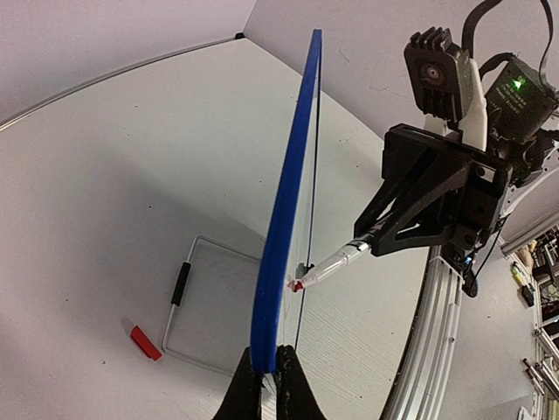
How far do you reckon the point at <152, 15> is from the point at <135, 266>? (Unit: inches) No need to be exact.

My estimate is 19 in.

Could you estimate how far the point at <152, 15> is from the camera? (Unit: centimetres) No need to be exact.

Approximately 48 cm.

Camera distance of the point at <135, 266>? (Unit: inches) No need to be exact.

Estimated at 13 in.

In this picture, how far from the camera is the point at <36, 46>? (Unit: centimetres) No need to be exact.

32 cm from the camera.

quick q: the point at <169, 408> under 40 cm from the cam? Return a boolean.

true

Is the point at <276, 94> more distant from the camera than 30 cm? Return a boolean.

true

